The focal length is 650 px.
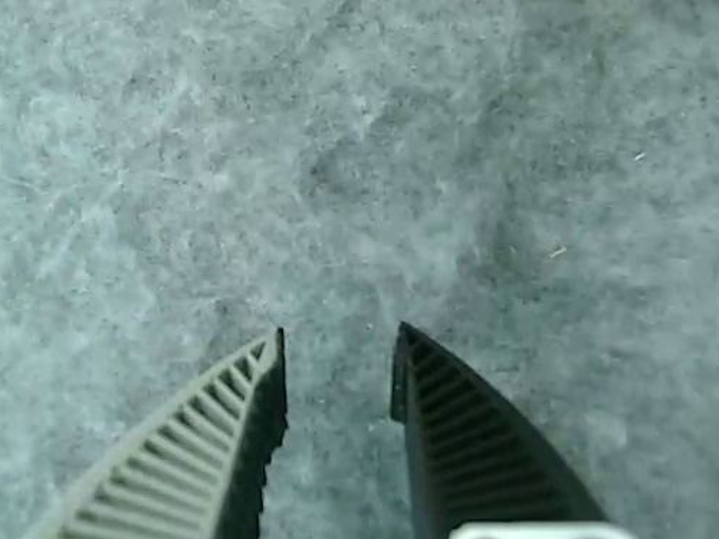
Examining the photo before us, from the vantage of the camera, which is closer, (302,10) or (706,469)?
(706,469)

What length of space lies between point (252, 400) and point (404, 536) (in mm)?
66

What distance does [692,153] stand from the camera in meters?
0.172

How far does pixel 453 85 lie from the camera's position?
182mm

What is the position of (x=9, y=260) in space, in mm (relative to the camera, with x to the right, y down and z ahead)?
(-93, -2, 173)

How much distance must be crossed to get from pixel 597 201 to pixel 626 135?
2.1cm

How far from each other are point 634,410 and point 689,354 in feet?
0.064

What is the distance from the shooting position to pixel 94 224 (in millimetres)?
175

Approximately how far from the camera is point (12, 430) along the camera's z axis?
16.3 cm

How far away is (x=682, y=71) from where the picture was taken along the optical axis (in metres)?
0.179

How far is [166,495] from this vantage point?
0.088m

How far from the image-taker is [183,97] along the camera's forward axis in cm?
18.5

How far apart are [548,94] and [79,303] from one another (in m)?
0.138

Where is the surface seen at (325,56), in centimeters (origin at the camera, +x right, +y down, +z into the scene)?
(-1.0, -6.1, 18.6)

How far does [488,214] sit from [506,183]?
0.41 inches

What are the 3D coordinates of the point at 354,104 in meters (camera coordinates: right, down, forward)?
(-0.001, -0.046, 0.182)

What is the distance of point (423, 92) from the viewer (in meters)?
0.181

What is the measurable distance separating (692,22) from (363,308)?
4.84 inches

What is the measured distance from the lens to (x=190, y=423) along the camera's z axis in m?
0.103
